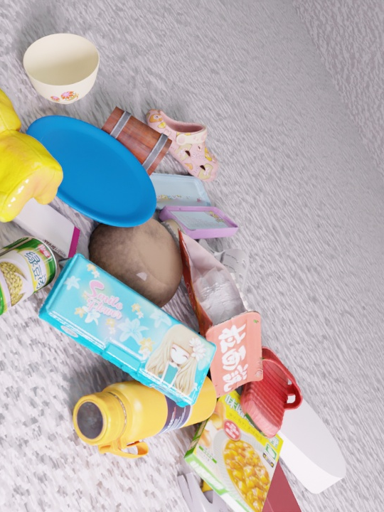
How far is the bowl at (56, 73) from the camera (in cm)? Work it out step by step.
Edge pixels: (22, 63), (99, 63)
Real size parallel to the image plane ~ 12.2 cm
Size in the image = 99 - 22 = 77 px
Focal length ~ 650 px
Distance = focal length * real size / size in the image = 650 * 12.2 / 77 = 103.0 cm
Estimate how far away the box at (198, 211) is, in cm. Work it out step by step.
Edge pixels: (156, 173), (210, 238)
Real size parallel to the image plane ~ 16.0 cm
Size in the image = sqrt((210 - 156)**2 + (238 - 173)**2) = 85 px
Distance = focal length * real size / size in the image = 650 * 16.0 / 85 = 122.4 cm
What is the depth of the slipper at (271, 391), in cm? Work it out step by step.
Edge pixels: (287, 369), (248, 417)
Real size parallel to the image plane ~ 10.1 cm
Size in the image = sqrt((287 - 248)**2 + (417 - 369)**2) = 62 px
Distance = focal length * real size / size in the image = 650 * 10.1 / 62 = 105.9 cm
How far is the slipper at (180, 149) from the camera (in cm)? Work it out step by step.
Edge pixels: (148, 110), (216, 175)
Real size parallel to the image plane ~ 18.7 cm
Size in the image = sqrt((216 - 148)**2 + (175 - 110)**2) = 94 px
Distance = focal length * real size / size in the image = 650 * 18.7 / 94 = 129.3 cm
